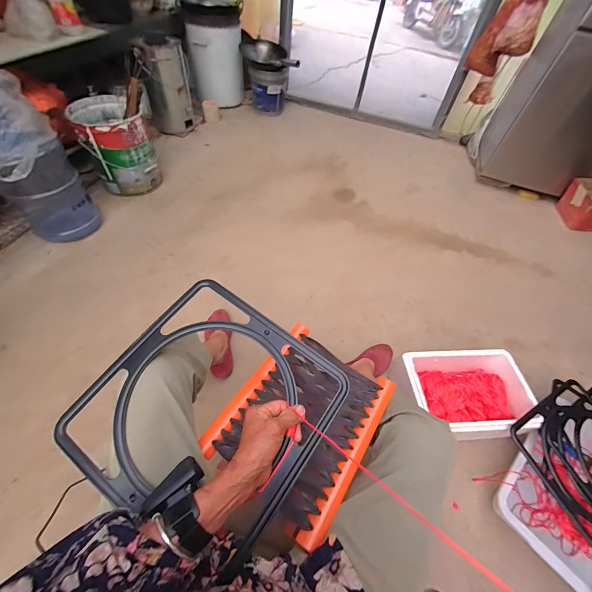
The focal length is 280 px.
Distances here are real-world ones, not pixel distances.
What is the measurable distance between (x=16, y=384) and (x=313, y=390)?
88.0 centimetres

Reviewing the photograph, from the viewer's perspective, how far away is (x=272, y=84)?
1.917 m

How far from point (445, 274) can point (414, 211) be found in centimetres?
44.9

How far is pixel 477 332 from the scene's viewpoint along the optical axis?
109.3cm

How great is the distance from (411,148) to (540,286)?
1222mm

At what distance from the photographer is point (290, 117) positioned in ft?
6.835

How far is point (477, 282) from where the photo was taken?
1.250m

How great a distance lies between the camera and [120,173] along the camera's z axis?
4.212ft

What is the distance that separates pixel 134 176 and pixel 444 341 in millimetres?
1503

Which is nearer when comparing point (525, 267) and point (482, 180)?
point (525, 267)

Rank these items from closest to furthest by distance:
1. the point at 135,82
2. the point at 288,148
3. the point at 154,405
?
the point at 154,405 → the point at 135,82 → the point at 288,148

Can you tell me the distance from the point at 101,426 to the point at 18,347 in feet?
2.596

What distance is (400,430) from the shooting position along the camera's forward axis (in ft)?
1.603

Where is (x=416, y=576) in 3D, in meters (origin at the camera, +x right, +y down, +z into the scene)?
(0.172, 0.400, 0.401)

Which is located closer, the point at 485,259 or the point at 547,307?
the point at 547,307

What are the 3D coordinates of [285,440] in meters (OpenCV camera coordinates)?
(-0.015, 0.209, 0.407)

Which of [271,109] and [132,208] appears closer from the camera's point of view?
[132,208]

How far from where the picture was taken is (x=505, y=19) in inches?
62.32

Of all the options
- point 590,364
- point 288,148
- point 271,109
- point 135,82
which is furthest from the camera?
point 271,109

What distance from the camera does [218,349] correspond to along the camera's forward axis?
2.648 ft

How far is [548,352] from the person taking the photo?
1047mm

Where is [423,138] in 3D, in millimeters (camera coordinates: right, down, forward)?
(928, -1140, 2043)

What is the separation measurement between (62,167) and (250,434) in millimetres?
1239
